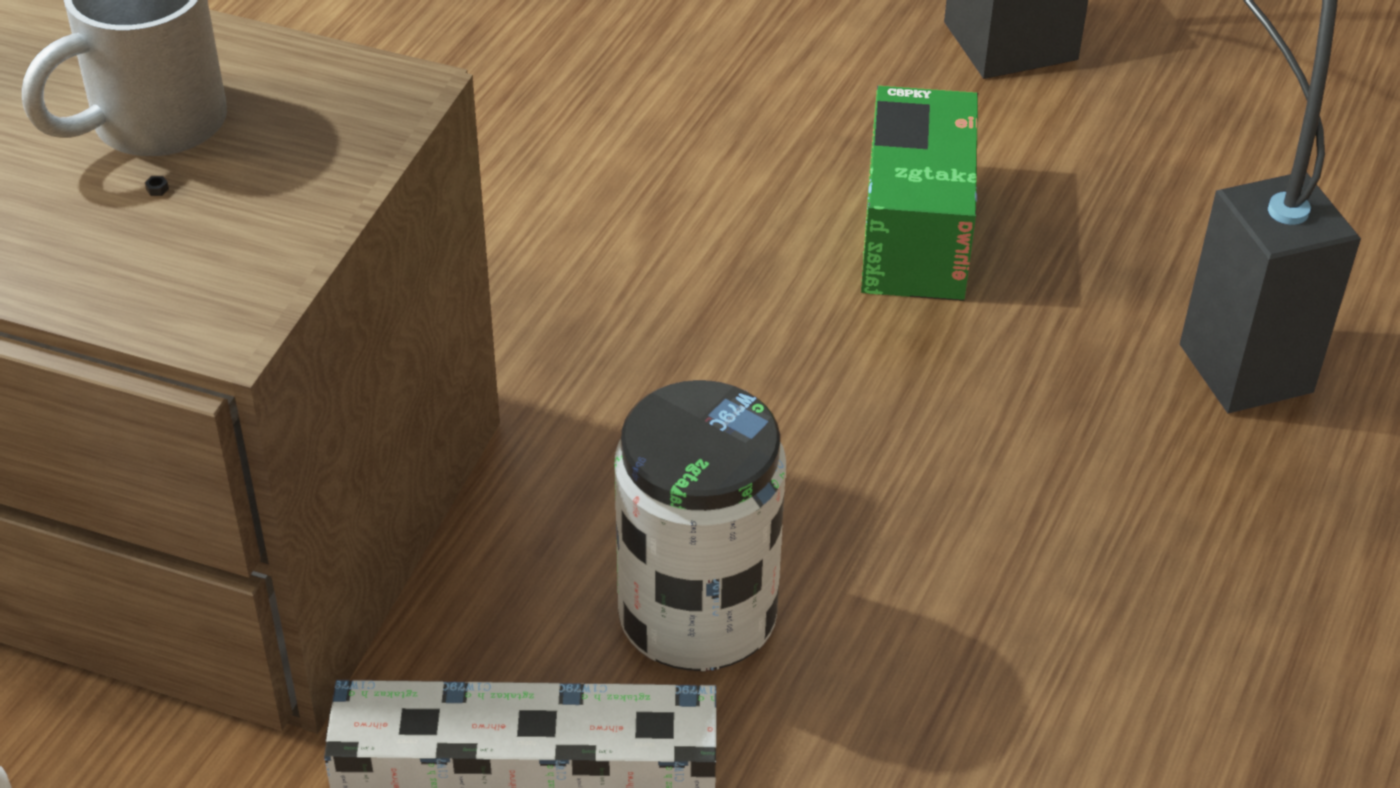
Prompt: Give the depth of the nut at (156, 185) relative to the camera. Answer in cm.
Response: approx. 104.6cm

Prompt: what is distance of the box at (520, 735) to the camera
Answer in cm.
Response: approx. 109.3cm

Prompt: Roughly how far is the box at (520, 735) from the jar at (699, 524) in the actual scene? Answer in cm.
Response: approx. 14.2cm

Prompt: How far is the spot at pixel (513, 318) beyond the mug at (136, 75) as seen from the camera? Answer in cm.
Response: approx. 33.3cm

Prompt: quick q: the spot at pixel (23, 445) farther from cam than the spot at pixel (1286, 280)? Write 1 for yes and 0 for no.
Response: 0

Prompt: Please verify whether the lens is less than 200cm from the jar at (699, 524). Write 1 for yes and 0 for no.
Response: 1

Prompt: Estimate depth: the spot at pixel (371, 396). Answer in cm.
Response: approx. 108.9cm

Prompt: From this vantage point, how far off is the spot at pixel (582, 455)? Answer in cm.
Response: approx. 127.8cm

